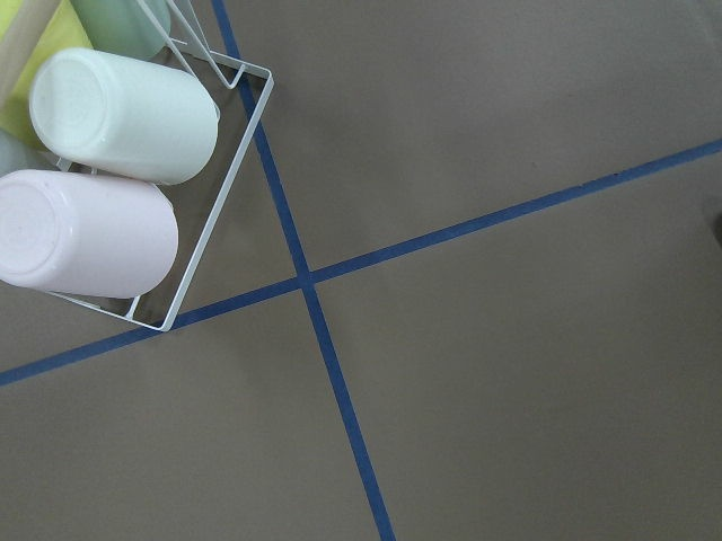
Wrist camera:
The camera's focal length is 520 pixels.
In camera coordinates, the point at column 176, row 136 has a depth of 31 centimetres.
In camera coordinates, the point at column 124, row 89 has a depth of 27 centimetres.
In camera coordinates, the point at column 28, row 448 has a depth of 38 centimetres.
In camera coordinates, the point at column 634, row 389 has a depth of 39 centimetres.
